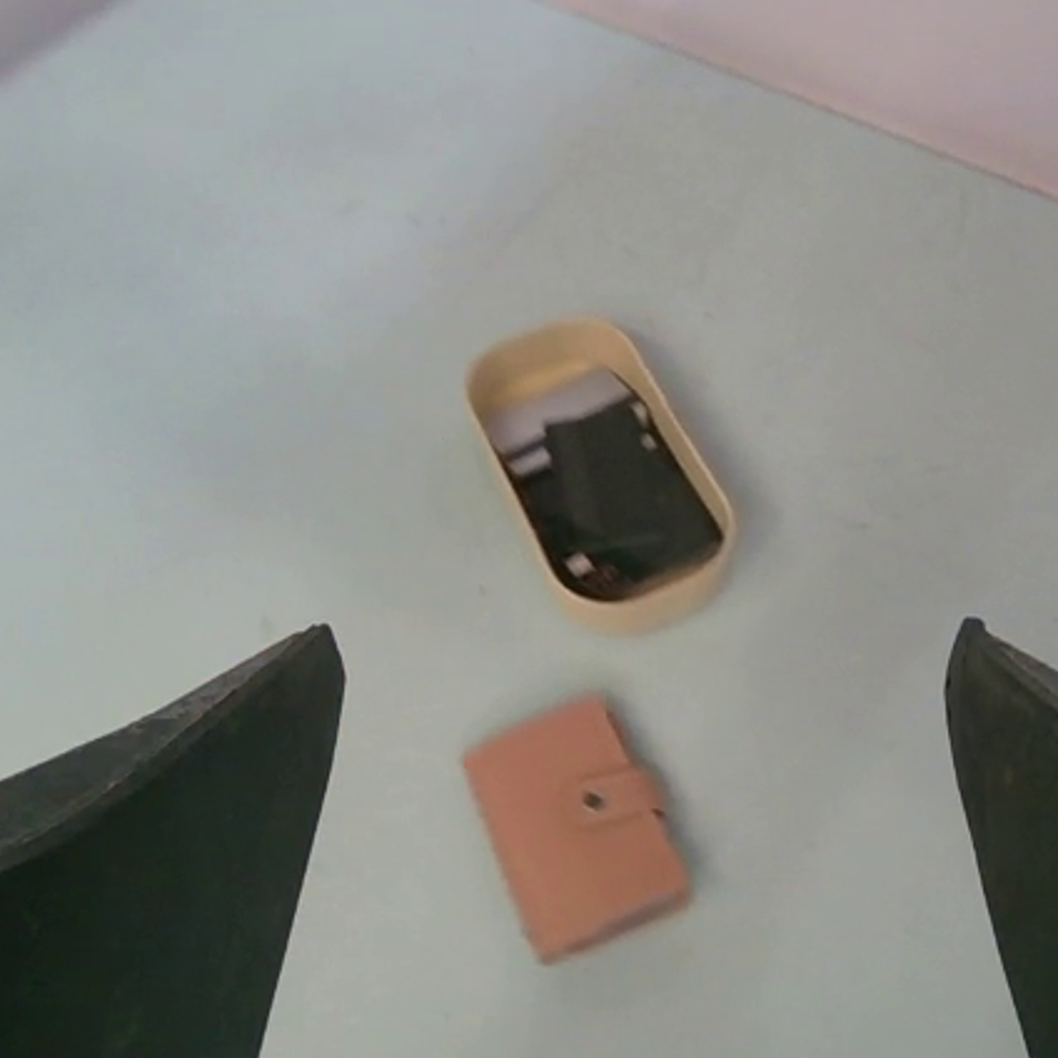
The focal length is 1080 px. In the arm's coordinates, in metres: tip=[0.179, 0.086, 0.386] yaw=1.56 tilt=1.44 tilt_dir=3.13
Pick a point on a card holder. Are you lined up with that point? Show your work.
Card holder: pixel (567, 797)
Going straight down, the gripper lands at: (662, 1016)
Gap right in the image ≈ -0.043 m
Gap up in the image ≈ 0.091 m
Image right, in the arm's axes = (cos(yaw), sin(yaw)) = (cos(1.56), sin(1.56)) = (0.011, 1.000)
Image up, in the arm's axes = (-sin(yaw), cos(yaw)) = (-1.000, 0.011)
Move = gap right × image right + gap up × image up = -0.043 × (0.011, 1.000) + 0.091 × (-1.000, 0.011) = (-0.091, -0.042) m
New position = tip + move = (0.179, 0.086) + (-0.091, -0.042) = (0.088, 0.044) m
Length of the move = √((-0.091)² + (-0.042)²) = 0.100 m
Lined up (within 0.02 m)? 0.100 ≥ 0.02, so no
